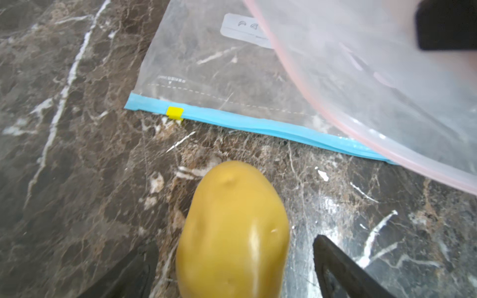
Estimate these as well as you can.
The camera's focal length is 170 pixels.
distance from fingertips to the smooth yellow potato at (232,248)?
10 mm
